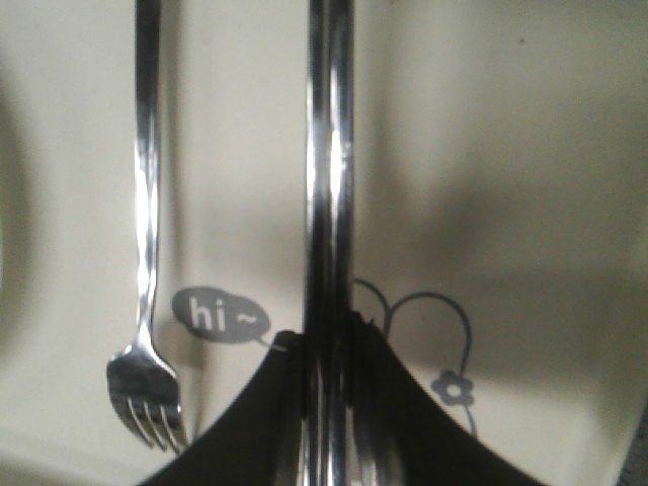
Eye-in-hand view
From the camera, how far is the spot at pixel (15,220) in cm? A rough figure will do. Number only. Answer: 16
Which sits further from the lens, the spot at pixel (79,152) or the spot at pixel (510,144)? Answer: spot at pixel (79,152)
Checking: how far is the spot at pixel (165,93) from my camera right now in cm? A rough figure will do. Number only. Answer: 14
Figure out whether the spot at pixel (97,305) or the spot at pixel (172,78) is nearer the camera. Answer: spot at pixel (172,78)
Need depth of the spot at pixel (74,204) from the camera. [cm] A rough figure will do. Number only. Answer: 15
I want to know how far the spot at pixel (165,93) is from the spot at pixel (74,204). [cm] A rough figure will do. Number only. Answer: 5
